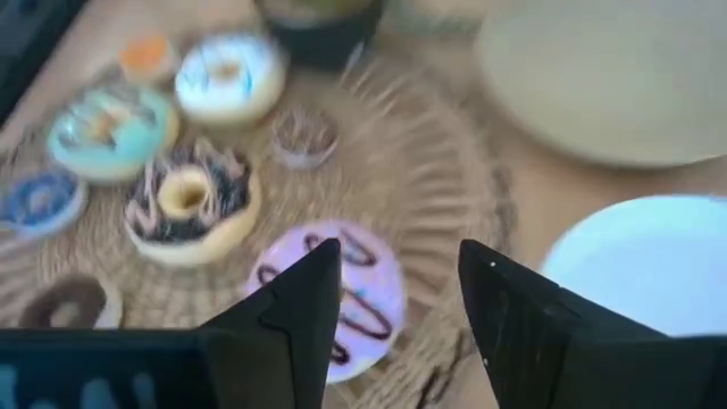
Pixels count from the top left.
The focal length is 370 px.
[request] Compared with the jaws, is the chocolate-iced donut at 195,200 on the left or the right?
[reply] left
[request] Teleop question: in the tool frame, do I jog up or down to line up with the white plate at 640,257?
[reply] down
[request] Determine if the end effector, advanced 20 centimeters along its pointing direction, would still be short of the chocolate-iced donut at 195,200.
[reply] no
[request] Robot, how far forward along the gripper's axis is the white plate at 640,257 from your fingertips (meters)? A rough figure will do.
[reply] 0.08
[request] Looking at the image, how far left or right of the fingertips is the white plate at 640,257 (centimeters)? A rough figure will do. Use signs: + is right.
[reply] 14
